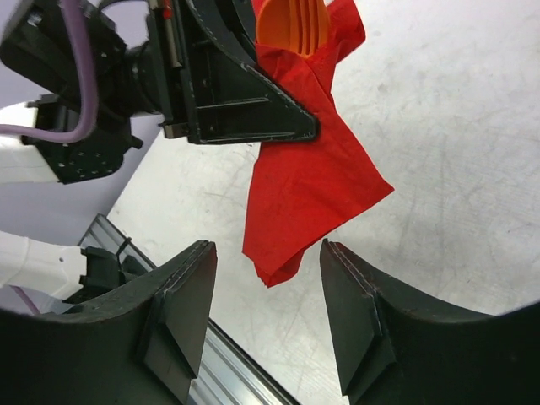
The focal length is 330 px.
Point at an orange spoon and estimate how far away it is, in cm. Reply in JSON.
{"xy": [295, 25], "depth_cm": 17.8}
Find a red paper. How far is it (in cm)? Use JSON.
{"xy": [312, 186], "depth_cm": 19.7}
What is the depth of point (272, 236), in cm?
22.0
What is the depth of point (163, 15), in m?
0.202
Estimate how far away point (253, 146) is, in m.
0.608
